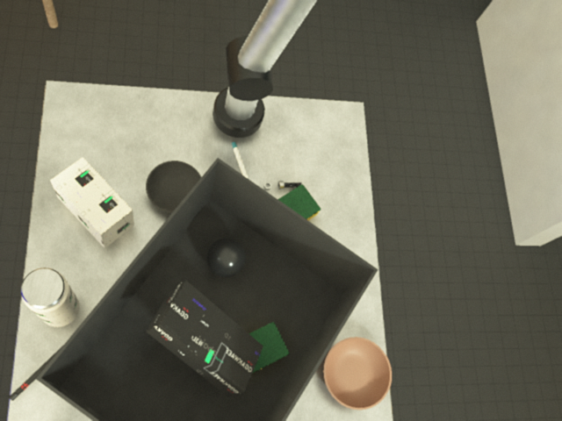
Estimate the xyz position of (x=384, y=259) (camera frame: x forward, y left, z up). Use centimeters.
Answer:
(186.7, -32.4, -15.3)

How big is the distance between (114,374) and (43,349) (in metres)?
0.118

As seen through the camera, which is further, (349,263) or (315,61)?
(315,61)

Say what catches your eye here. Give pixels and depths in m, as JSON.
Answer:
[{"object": "bowl", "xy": [170, 184], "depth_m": 1.064}]

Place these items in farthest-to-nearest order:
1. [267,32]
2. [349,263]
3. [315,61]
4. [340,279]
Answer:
[315,61] > [340,279] > [349,263] > [267,32]

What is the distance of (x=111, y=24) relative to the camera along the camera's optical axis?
1.969 meters

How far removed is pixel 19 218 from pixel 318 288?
104.2 centimetres

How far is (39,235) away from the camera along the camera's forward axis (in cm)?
99.4

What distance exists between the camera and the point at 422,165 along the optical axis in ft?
6.598

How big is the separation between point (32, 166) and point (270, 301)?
1062mm

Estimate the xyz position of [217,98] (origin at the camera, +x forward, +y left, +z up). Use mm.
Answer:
(1107, 118, 208)

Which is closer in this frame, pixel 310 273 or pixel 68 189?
pixel 68 189

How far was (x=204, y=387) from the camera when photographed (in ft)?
3.144

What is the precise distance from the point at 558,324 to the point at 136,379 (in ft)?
4.836

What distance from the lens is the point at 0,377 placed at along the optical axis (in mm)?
1548

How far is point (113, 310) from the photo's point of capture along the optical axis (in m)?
0.912

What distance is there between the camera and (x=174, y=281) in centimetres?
100.7

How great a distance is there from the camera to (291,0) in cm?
80.4
